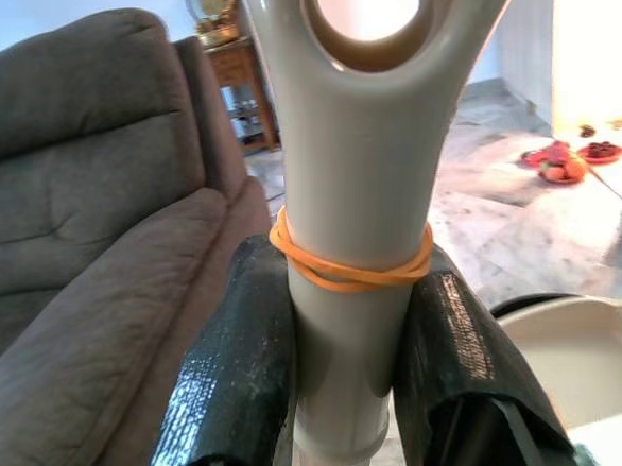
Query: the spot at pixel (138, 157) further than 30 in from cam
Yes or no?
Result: yes
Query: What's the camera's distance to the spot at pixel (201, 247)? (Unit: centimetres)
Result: Depth: 87.0 cm.
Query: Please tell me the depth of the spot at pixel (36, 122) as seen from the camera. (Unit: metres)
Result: Around 0.906 m.
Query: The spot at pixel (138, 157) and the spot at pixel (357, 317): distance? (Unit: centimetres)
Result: They're about 94.8 cm apart.
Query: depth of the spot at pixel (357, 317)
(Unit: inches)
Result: Looks like 2.6 in.
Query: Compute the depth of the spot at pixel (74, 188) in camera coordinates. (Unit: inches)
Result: Looks like 37.0 in.
